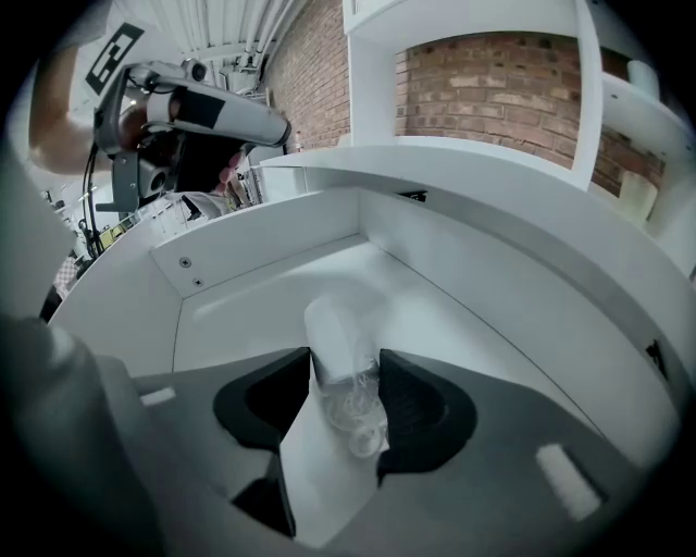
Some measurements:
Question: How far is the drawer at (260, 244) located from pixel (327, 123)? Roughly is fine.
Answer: 145 cm

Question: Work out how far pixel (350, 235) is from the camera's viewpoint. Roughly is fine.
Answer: 26 cm

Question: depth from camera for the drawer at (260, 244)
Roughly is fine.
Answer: 19 cm

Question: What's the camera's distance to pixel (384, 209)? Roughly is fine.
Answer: 20 cm

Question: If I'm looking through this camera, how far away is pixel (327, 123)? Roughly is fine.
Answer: 104 cm

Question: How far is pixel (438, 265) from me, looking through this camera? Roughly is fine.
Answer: 16 cm

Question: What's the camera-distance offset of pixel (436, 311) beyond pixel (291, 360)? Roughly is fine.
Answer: 7 cm

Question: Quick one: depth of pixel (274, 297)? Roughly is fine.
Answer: 17 cm

